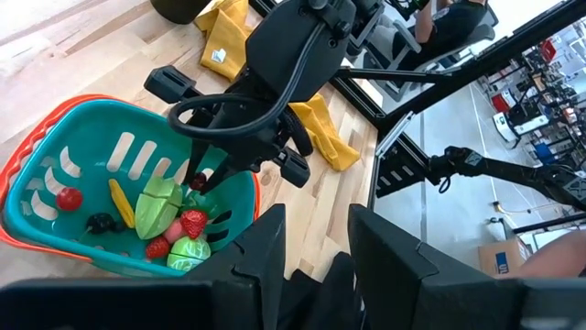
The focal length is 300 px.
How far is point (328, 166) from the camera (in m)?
0.662
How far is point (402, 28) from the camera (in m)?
1.853
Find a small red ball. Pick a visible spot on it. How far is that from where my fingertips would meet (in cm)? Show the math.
Where the fingertips would meet: pixel (322, 219), depth ~ 11.0 cm
Small red ball: pixel (68, 201), depth ~ 31.5 cm
Forward = object depth - fingertip depth = 31.5 - 11.0 = 20.5 cm
Right of the fingertips ~ -25.4 cm
Down from the fingertips ~ 1.7 cm
Distance = sqrt(forward**2 + right**2 + down**2) = sqrt(20.5**2 + (-25.4)**2 + 1.7**2) = 32.7 cm
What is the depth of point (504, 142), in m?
5.387
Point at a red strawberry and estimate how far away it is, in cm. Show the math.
Pixel: (194, 218)
Edge pixels: (187, 234), (197, 210)
Apparent span = sqrt((197 - 187)**2 + (234 - 210)**2) = 26 px
True span ~ 3.1 cm
Distance from the camera = focal length * true span / apparent span = 300 * 3.1 / 26 = 35.8 cm
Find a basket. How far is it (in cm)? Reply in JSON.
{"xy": [84, 155], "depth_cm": 34.7}
